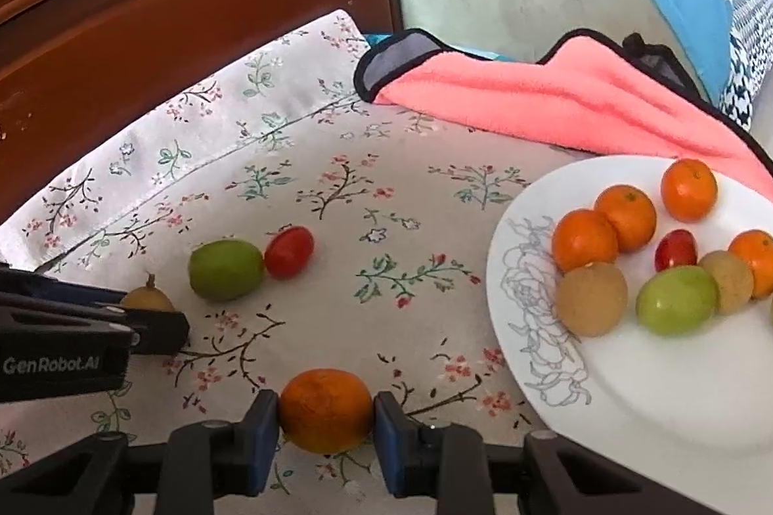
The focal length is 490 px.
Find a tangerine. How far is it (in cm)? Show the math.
Pixel: (326, 408)
Edges: (325, 368), (325, 455)
Span in the image = 455 − 368 = 87 px
Actual span ≈ 2.5 cm
Distance = focal length × actual span / span in the image = 490 × 2.5 / 87 = 14.1 cm
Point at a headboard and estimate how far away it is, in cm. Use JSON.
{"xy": [100, 29], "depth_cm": 27.6}
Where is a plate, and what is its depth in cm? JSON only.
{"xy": [690, 424], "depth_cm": 14.0}
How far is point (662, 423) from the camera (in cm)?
14.4
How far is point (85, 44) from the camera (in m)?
0.28
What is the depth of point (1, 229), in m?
0.28
